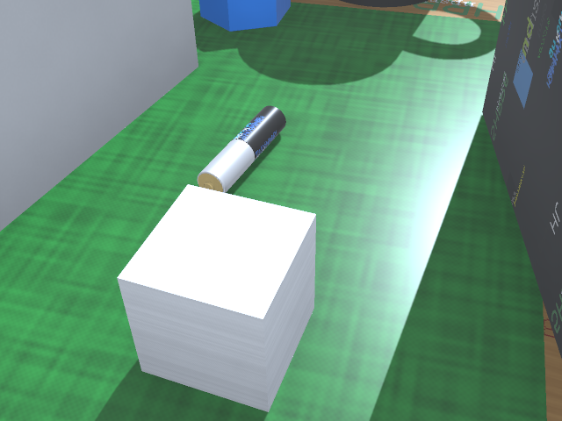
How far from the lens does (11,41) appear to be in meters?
0.19

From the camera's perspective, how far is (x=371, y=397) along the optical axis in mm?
162

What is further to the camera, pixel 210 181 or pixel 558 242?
pixel 210 181

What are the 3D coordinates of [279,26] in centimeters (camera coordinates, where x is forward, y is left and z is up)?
(31.2, 0.1, 8.6)

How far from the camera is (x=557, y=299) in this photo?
0.17 m

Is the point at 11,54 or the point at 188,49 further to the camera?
the point at 188,49

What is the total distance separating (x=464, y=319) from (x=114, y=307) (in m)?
0.10

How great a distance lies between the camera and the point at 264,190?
0.22 m

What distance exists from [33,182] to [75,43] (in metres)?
0.05

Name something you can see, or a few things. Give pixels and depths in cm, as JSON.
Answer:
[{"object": "block", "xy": [222, 294], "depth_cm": 14.2}]

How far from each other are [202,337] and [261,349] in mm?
14

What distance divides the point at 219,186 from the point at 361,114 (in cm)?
7.1

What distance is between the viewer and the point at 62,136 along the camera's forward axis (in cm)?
22.3

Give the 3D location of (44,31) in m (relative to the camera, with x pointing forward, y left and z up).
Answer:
(0.202, 0.071, 0.054)

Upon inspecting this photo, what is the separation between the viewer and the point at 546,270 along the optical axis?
180 millimetres

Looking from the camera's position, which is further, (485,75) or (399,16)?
(399,16)

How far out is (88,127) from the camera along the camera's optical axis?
23.3cm

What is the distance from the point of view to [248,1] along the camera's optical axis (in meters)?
0.30
